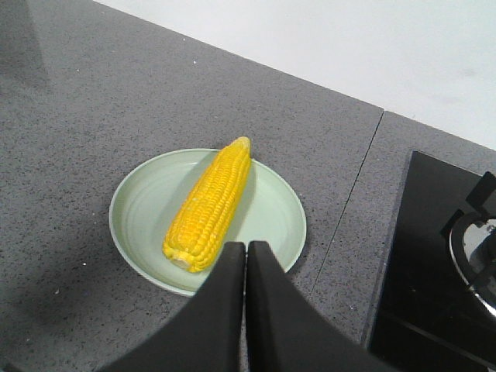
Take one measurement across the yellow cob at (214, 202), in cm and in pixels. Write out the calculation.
True size ≈ 4.8 cm
Opposite edges: (191, 191), (234, 212)
Size in pixels = sqrt((234 - 191)^2 + (212 - 191)^2) = 48 px
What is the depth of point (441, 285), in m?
0.39
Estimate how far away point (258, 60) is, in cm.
71.1
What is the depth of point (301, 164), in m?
0.51
